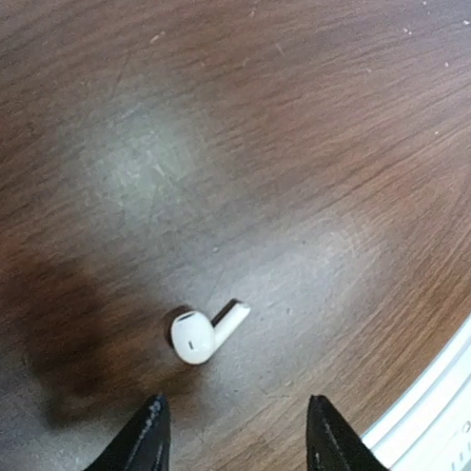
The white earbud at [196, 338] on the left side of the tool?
Yes

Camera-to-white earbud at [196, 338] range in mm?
125 millimetres from the camera.

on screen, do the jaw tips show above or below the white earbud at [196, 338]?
In the image, the jaw tips are below the white earbud at [196, 338].

